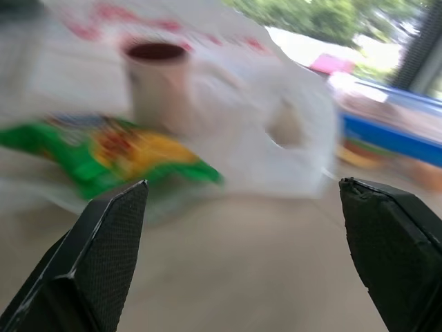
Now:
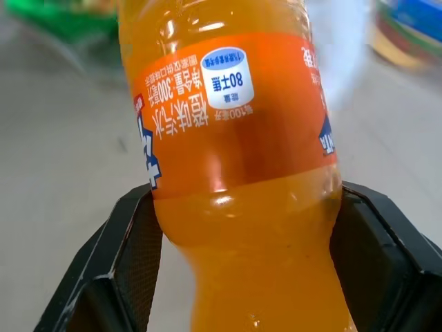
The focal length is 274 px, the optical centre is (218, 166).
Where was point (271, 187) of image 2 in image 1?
out of view
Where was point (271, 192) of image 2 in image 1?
out of view
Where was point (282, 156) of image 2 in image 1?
out of view
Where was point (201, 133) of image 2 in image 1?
out of view
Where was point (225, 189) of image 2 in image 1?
out of view
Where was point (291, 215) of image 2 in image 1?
out of view
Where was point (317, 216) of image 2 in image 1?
out of view
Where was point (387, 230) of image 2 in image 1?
on the gripper
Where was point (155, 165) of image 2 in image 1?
out of view
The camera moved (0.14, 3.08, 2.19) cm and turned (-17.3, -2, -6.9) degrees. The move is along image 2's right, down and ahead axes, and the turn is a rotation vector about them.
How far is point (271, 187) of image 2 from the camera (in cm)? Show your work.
Match in image 1: out of view, so can't triangulate
Depth ≈ 6.7 cm
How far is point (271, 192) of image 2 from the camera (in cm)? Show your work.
Match in image 1: out of view, so can't triangulate
Depth ≈ 6.7 cm
